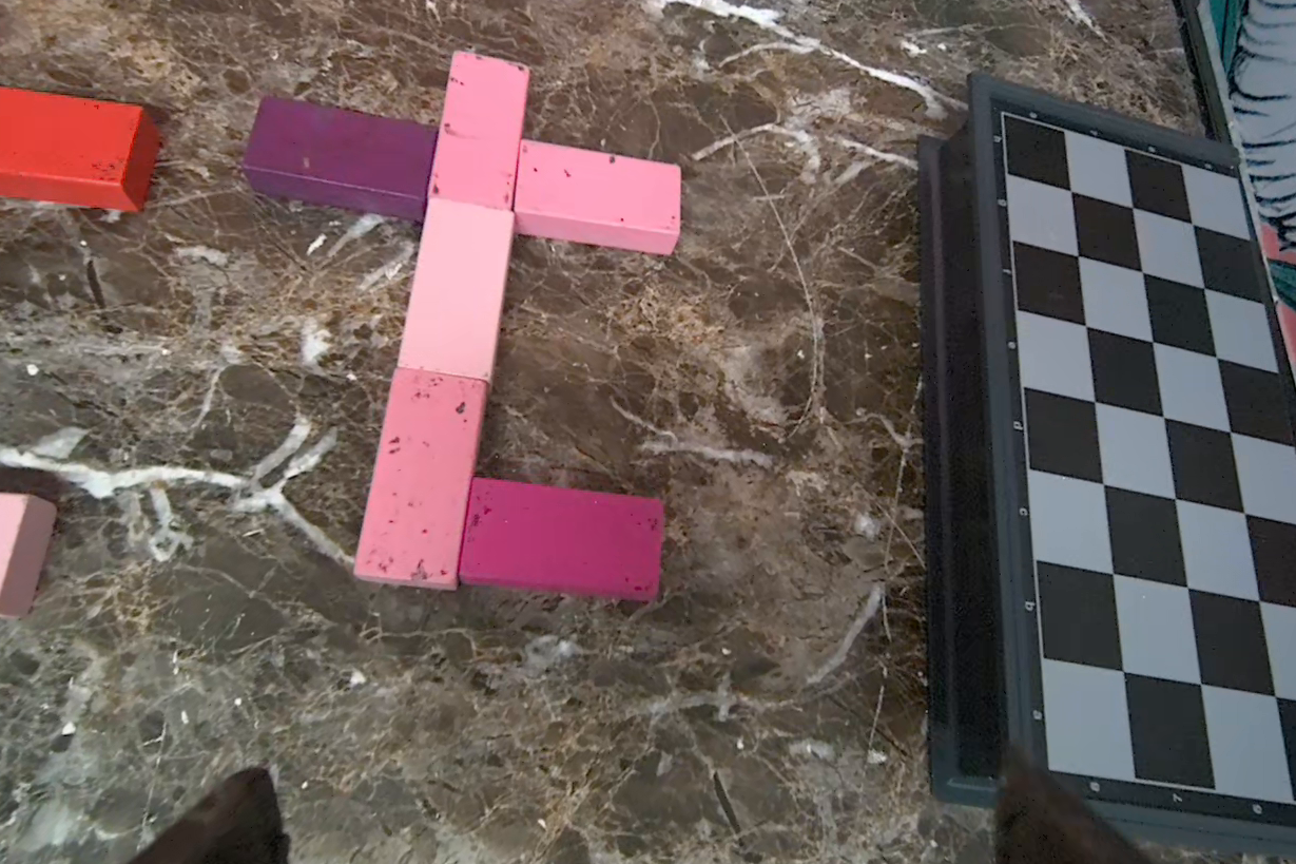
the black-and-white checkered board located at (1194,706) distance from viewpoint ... 218mm
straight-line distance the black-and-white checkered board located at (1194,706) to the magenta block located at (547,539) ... 204mm
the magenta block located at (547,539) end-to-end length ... 60mm
